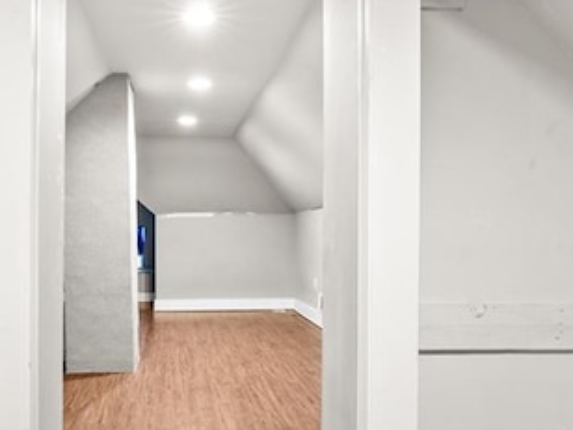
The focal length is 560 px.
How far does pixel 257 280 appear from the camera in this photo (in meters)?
7.77

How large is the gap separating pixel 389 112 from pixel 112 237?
2.91m

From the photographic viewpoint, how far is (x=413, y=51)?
1605 millimetres

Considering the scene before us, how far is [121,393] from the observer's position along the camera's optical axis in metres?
3.50

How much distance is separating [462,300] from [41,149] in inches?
56.2

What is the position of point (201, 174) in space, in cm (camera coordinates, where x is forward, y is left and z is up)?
(715, 111, 52)

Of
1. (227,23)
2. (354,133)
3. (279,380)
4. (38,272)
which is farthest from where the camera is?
(279,380)

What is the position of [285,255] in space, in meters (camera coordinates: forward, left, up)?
(7.81, 0.05, -0.58)

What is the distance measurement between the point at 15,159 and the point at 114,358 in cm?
298

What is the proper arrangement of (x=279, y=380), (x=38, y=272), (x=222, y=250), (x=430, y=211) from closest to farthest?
(x=38, y=272), (x=430, y=211), (x=279, y=380), (x=222, y=250)

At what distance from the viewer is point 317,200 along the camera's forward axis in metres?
6.35

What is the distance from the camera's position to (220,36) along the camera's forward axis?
331 cm

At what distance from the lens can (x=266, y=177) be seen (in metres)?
7.31

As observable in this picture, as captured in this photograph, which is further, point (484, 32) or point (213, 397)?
point (213, 397)

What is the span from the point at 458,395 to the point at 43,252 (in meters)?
1.42

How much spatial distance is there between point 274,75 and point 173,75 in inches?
28.8

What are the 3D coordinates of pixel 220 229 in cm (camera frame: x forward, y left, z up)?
(766, 94, -21)

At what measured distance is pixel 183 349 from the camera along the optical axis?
507 centimetres

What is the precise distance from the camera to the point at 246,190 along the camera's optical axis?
740cm

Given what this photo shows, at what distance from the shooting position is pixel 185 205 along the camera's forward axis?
748 centimetres

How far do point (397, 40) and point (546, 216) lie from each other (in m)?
0.88

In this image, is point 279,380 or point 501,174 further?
point 279,380

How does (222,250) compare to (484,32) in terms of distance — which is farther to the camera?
(222,250)
